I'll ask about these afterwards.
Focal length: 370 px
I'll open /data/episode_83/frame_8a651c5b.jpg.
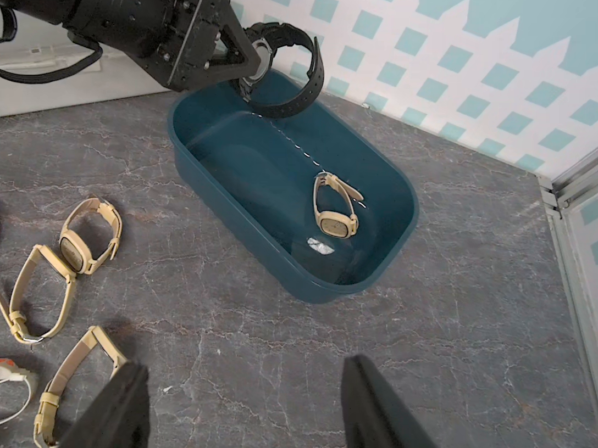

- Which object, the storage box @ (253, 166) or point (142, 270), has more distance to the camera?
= storage box @ (253, 166)
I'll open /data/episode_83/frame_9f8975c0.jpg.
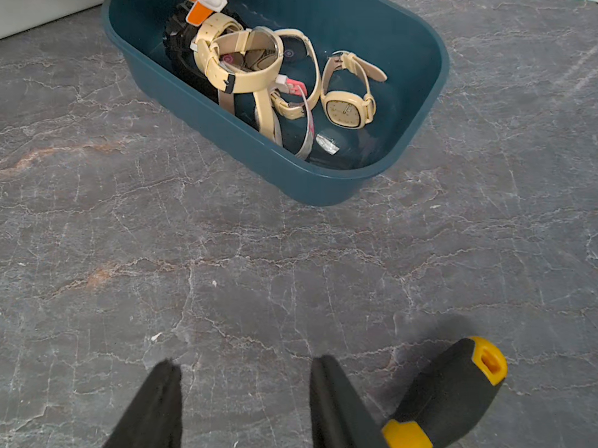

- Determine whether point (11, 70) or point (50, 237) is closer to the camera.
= point (50, 237)
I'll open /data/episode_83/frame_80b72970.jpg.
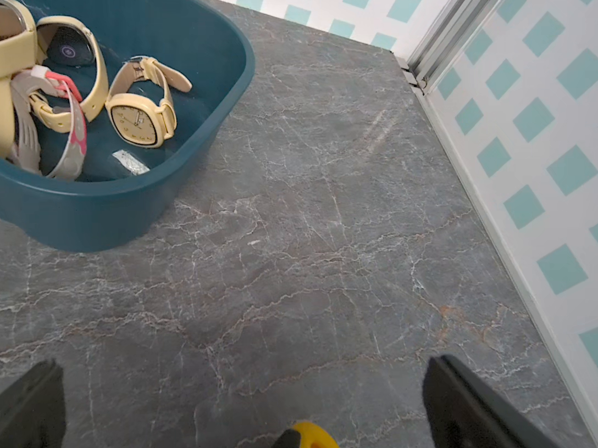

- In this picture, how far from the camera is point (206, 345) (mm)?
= 179
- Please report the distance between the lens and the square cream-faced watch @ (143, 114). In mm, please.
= 197
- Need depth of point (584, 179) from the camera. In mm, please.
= 343
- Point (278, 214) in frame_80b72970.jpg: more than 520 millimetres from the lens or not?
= No
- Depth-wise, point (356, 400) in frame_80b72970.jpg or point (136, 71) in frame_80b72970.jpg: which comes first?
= point (356, 400) in frame_80b72970.jpg
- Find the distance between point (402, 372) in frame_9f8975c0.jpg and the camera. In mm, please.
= 253
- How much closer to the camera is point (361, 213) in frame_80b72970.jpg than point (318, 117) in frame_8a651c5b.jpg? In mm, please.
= 142
